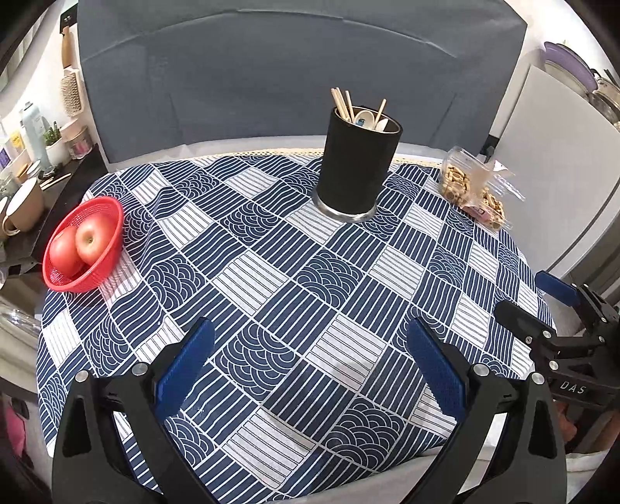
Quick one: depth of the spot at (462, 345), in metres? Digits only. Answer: 0.276
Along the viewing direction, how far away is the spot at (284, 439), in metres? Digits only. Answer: 0.191
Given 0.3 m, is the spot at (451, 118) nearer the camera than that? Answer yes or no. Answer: no
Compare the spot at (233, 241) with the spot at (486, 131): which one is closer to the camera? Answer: spot at (233, 241)
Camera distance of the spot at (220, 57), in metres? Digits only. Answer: 0.336
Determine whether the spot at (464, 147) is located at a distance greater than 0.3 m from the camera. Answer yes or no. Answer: yes
